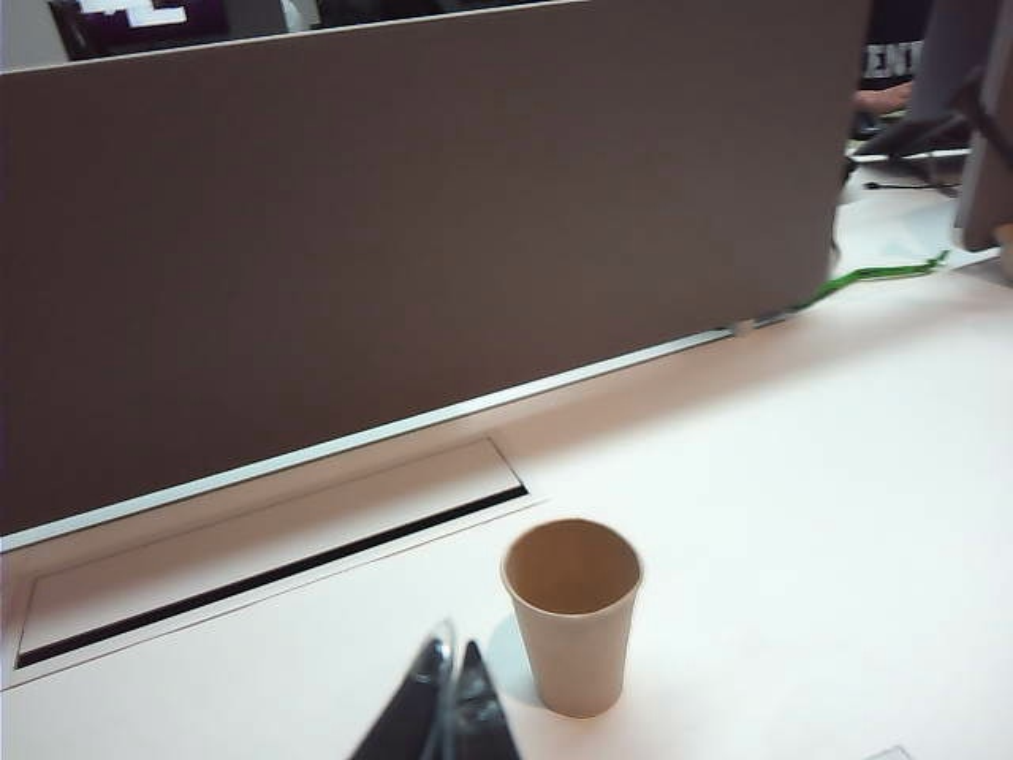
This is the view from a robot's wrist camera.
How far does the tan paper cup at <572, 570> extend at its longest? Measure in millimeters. close to 106 millimeters
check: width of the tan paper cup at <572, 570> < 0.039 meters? no
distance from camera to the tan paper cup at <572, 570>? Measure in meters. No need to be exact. Its depth is about 0.43 meters.
